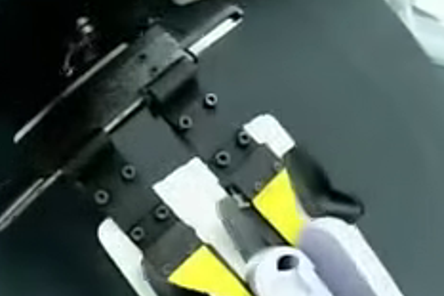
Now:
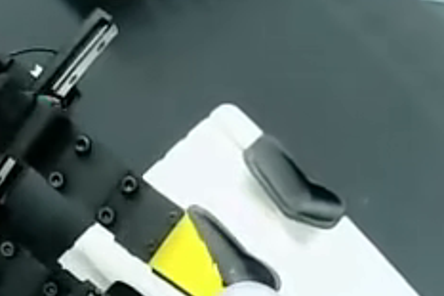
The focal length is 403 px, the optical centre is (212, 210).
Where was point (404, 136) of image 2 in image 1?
[405, 167]
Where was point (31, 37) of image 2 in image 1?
hidden
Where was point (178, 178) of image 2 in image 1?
hidden
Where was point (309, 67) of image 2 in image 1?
[334, 98]
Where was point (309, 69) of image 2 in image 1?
[334, 99]
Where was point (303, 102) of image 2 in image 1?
[327, 125]
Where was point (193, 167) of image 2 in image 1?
hidden
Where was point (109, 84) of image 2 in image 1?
hidden
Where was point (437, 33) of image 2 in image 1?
[439, 88]
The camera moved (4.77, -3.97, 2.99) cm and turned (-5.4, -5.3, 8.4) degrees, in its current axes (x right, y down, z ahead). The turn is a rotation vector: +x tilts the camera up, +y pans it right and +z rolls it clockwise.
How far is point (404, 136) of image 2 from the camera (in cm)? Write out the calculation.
Match in image 1: (405, 167)
Lens distortion: too large to triangulate
Depth by eye ≈ 28.6 cm
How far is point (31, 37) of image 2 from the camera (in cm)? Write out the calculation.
Match in image 1: hidden, so can't triangulate
Depth by eye ≈ 26.7 cm
